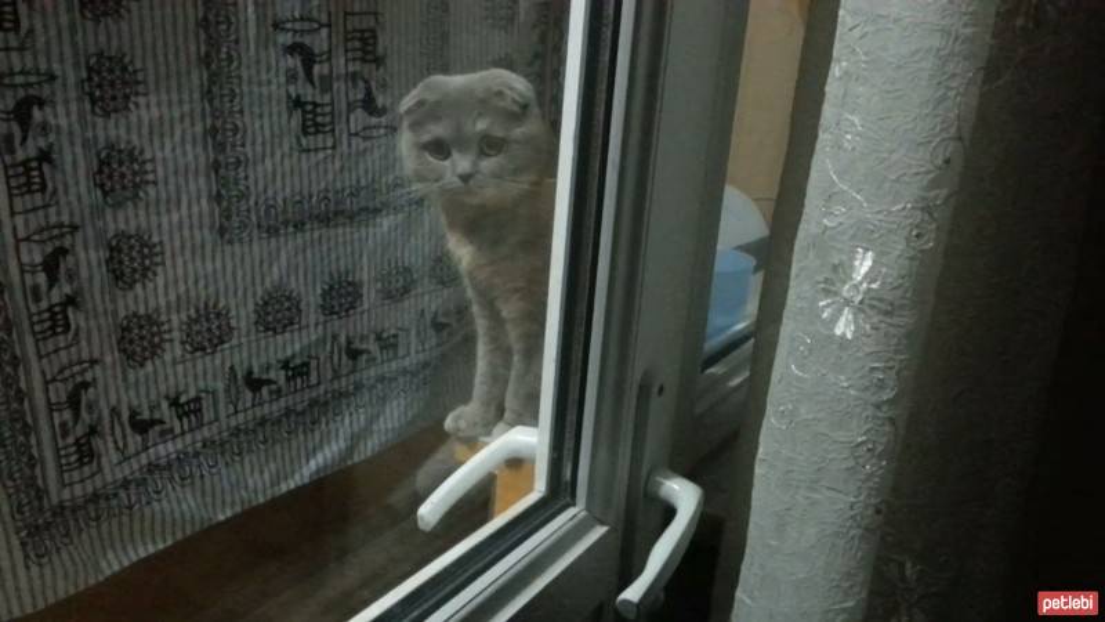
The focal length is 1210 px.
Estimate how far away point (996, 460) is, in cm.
114.3
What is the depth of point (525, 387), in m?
1.328
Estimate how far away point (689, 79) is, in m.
1.104
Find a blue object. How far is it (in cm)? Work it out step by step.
Location: (728, 295)
Edges: (713, 349), (738, 250)
Apparent span = √((738 - 713)² + (349 - 250)²) = 102 px
Actual span ≈ 12.5 cm
Depth = focal length · actual span / apparent span = 1210 · 12.5 / 102 = 148.3 cm
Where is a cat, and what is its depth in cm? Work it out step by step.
Location: (489, 227)
Edges: (470, 75), (511, 426)
Apparent span = √((511 - 470)² + (426 - 75)²) = 353 px
Actual span ≈ 38.1 cm
Depth = focal length · actual span / apparent span = 1210 · 38.1 / 353 = 130.6 cm
